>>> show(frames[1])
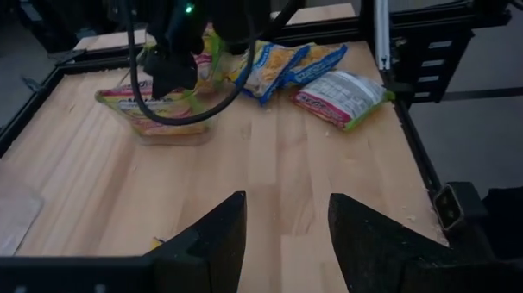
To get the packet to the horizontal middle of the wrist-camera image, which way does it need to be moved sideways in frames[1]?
left
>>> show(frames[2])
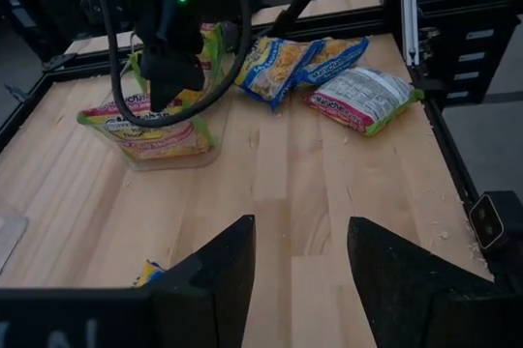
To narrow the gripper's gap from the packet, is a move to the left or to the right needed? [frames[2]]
right
